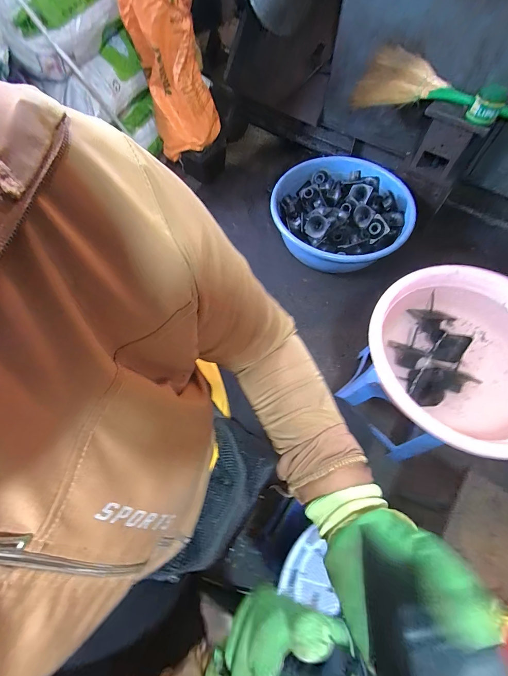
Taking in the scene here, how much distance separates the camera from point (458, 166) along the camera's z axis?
141.9 cm

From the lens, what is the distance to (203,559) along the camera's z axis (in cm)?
33.8

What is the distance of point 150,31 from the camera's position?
1224mm

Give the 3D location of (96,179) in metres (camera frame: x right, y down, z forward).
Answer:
(-0.073, -0.073, 0.134)

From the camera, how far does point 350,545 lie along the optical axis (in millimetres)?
221

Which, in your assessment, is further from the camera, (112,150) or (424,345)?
(424,345)

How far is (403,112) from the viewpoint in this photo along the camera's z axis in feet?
4.259

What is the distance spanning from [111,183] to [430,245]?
207.0 centimetres

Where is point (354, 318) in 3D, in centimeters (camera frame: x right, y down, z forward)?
(45.5, -9.0, 131.3)

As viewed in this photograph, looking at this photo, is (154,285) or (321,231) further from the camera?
(321,231)

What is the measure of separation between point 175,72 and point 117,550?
1.840m

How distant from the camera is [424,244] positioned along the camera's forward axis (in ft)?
5.882

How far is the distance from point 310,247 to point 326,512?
3.755ft

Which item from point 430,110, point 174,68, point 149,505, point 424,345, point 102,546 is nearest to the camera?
point 102,546

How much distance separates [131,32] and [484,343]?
71.15 inches

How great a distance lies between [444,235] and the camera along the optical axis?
1698 mm

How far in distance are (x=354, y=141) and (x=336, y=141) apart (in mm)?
128

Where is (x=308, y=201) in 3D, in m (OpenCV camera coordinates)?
(0.267, -0.671, 1.421)

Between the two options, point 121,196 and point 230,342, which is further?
point 230,342

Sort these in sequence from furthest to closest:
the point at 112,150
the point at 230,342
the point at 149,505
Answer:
the point at 230,342 > the point at 149,505 > the point at 112,150

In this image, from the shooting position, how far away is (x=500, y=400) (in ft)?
2.222

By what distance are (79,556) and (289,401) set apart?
0.640ft

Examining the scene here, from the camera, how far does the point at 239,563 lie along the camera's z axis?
0.961 metres
